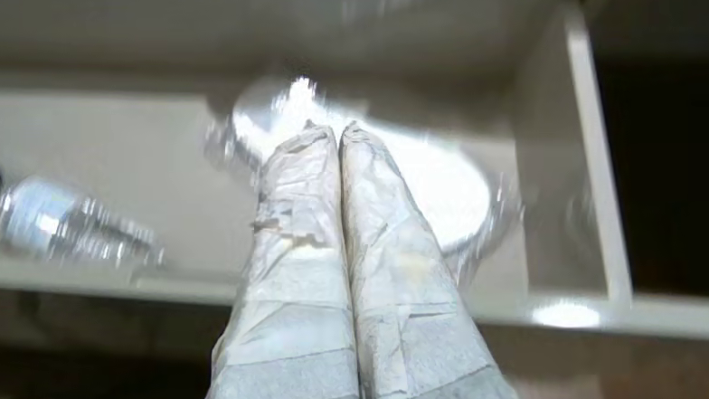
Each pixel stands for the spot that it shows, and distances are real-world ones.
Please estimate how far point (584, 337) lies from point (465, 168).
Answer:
225 mm
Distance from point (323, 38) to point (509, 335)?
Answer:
355 mm
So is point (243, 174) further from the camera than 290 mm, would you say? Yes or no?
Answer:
yes
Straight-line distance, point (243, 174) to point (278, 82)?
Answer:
103 mm
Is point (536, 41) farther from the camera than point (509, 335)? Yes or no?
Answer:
yes
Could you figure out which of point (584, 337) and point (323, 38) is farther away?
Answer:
point (323, 38)
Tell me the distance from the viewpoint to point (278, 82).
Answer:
606 mm
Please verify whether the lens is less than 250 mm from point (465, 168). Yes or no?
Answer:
no
